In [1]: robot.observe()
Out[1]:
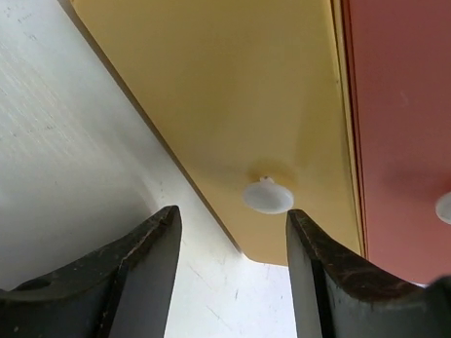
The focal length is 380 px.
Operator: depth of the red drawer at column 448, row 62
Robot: ~8.9 cm
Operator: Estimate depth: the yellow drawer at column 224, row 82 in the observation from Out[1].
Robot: ~11.4 cm
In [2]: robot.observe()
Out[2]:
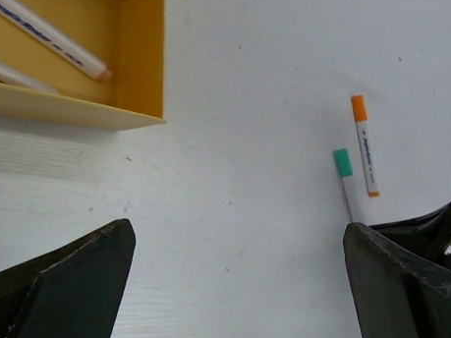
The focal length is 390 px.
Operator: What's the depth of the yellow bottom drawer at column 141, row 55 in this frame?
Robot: ~24.9 cm
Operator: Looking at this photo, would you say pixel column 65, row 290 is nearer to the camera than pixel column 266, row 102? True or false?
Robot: True
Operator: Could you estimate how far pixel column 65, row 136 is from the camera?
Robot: ~25.2 cm
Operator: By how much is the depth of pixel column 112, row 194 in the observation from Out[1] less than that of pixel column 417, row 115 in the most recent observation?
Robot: 41.7 cm
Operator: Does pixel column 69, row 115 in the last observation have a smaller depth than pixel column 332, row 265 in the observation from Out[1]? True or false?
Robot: False
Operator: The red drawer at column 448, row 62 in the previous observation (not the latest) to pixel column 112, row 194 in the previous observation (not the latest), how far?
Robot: ~10.7 cm
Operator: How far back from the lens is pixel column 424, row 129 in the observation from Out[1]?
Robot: ~10.9 cm
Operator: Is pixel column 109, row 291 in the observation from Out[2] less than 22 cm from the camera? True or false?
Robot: True
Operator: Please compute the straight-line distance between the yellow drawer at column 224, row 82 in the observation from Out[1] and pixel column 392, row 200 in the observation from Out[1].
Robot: ~7.9 cm
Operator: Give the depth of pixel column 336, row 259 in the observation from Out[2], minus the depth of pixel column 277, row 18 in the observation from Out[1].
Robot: 32.0 cm
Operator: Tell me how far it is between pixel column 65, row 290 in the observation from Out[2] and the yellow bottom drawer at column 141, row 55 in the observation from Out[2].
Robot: ~18.1 cm
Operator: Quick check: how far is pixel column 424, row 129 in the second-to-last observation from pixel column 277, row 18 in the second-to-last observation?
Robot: ~5.5 cm
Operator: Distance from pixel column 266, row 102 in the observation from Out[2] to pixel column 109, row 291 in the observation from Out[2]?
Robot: ~26.5 cm
